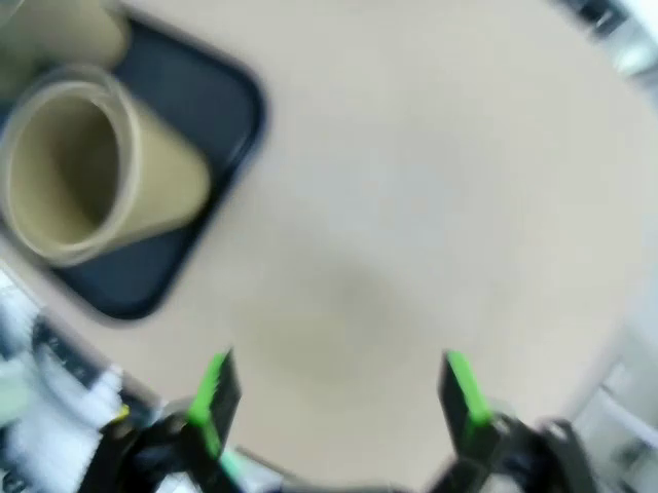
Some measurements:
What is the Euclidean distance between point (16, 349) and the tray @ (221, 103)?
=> 0.530 m
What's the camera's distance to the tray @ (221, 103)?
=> 0.283 m
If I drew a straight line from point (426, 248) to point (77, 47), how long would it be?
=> 0.343 m
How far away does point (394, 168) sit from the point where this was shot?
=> 0.303 m
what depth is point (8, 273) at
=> 0.288 m
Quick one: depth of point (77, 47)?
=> 0.214 m
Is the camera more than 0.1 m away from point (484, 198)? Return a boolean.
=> True
